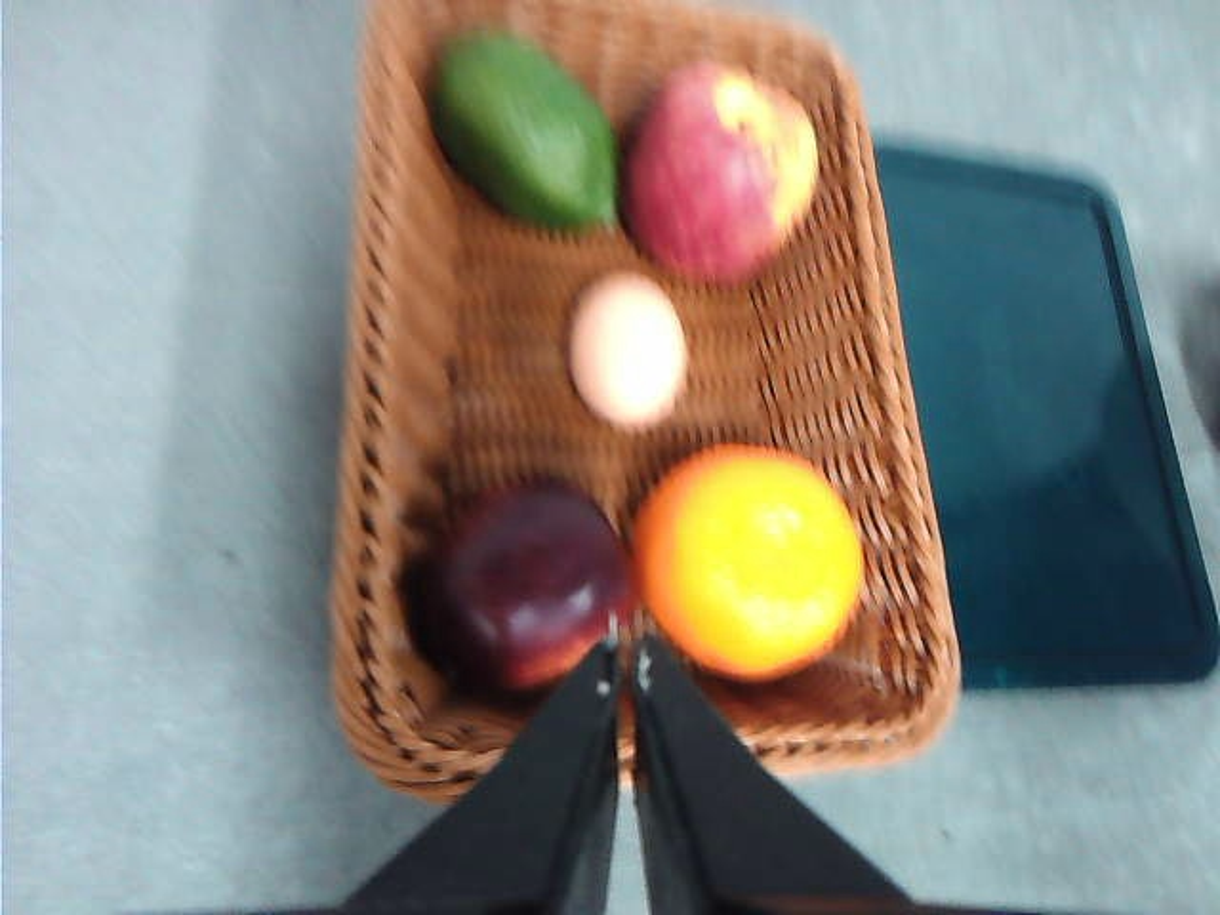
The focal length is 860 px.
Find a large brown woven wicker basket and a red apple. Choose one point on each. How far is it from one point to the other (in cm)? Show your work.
Large brown woven wicker basket: at (464, 405), depth: about 32.3 cm
Red apple: at (721, 162), depth: about 30.9 cm
Offset across the image: about 12.7 cm
Depth offset = 32.3 - 30.9 = 1.4 cm
Distance = sqrt(offset across the image^2 + depth offset^2) = sqrt(12.7^2 + 1.4^2) = 12.8 cm
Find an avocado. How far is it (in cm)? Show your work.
Position in the image: (519, 128)
Edges: (477, 186), (578, 85)
Apparent size = sqrt((578 - 477)^2 + (186 - 85)^2) = 143 px
Physical size: about 5.4 cm
Distance = focal length * physical size / apparent size = 860 * 5.4 / 143 = 32.5 cm
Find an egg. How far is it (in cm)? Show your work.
Position in the image: (630, 342)
Edges: (628, 273), (628, 426)
Apparent size = 426 - 273 = 153 px
Physical size: about 5.8 cm
Distance = focal length * physical size / apparent size = 860 * 5.8 / 153 = 32.6 cm
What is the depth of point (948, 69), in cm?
47.6
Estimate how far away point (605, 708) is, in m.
0.103
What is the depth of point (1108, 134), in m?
0.497
